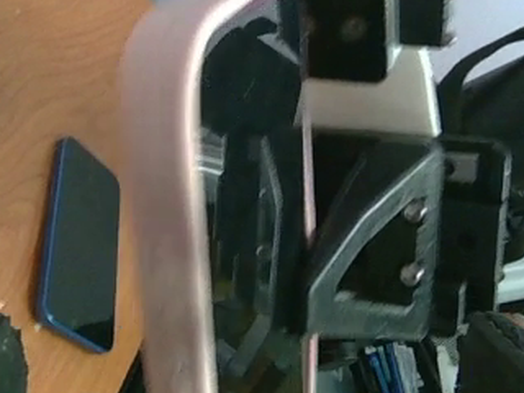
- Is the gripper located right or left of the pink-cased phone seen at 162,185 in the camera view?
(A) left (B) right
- B
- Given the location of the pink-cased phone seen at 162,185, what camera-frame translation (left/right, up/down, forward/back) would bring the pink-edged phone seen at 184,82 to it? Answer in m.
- 0.003 meters left; 0.014 meters down; 0.003 meters forward
